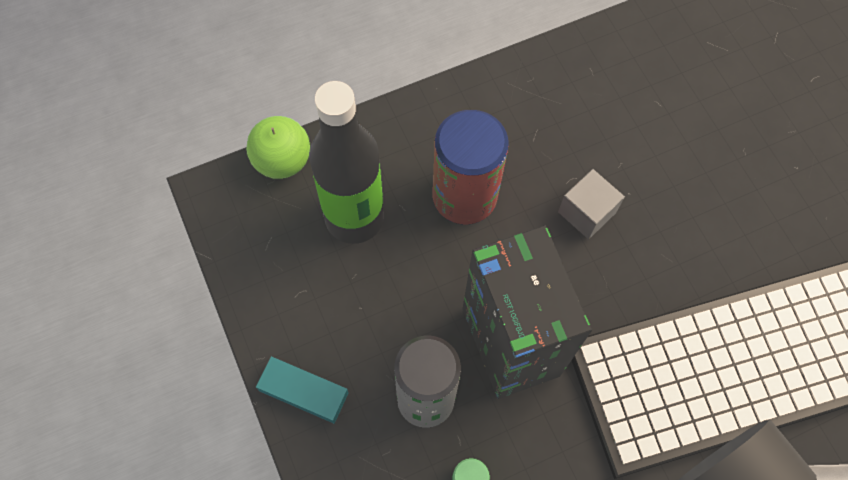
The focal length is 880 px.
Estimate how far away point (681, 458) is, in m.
0.800
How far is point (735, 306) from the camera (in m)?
0.835
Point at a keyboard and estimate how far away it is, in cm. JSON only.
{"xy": [718, 369], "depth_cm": 81.6}
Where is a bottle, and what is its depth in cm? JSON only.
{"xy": [346, 167], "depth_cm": 73.0}
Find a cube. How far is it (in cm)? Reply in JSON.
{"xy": [590, 204], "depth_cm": 84.6}
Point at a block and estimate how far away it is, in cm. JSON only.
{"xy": [302, 390], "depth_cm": 80.1}
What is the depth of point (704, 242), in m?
0.877
